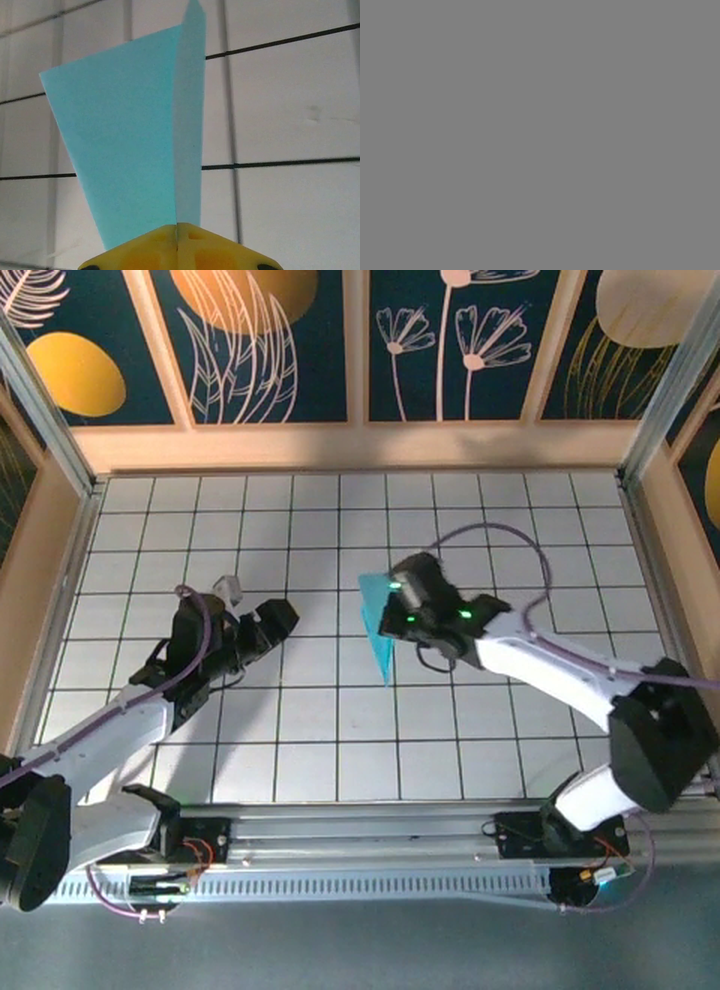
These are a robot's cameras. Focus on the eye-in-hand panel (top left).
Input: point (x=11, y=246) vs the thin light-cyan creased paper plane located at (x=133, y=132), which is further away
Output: point (x=11, y=246)
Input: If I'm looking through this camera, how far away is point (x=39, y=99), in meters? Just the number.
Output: 0.305
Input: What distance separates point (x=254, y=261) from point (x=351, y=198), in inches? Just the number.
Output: 6.2
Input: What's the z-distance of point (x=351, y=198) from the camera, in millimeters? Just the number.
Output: 183
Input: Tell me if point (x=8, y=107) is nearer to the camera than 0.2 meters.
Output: no
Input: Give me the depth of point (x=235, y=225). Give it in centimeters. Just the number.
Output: 20.6
